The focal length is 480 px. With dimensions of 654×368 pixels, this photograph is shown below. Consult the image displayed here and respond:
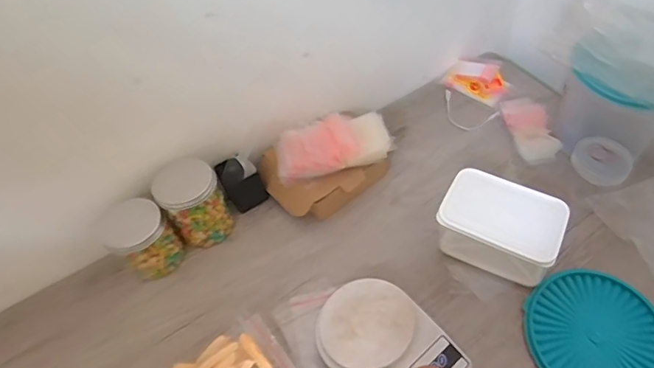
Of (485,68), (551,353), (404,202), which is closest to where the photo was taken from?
(551,353)

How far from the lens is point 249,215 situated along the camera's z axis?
90.6cm

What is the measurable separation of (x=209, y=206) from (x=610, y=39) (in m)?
0.728

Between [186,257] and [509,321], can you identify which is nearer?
[509,321]

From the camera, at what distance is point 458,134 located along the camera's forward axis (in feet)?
3.130

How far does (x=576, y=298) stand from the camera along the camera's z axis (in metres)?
0.709

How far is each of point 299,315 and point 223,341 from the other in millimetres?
113

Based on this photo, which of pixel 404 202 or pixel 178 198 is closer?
pixel 178 198

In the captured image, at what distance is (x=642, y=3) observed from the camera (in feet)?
2.755

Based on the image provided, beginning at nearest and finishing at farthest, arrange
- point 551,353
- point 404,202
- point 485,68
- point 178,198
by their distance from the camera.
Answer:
point 551,353 < point 178,198 < point 404,202 < point 485,68

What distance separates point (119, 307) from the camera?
2.665ft

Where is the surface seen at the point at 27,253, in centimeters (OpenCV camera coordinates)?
(-46.2, 10.9, 86.7)

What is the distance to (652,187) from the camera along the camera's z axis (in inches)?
28.46

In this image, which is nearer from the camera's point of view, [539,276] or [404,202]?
[539,276]

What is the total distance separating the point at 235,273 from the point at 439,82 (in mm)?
577

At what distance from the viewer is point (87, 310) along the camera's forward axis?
0.814 metres

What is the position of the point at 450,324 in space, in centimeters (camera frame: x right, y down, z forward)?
(19.0, 21.4, 71.4)

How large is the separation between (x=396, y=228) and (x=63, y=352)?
520 mm

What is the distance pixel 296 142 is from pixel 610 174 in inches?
21.19

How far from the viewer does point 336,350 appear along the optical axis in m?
0.686

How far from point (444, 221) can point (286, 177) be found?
0.277 metres

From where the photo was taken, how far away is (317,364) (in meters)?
0.726

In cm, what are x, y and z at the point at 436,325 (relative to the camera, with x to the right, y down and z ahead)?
(16.5, 21.1, 70.4)
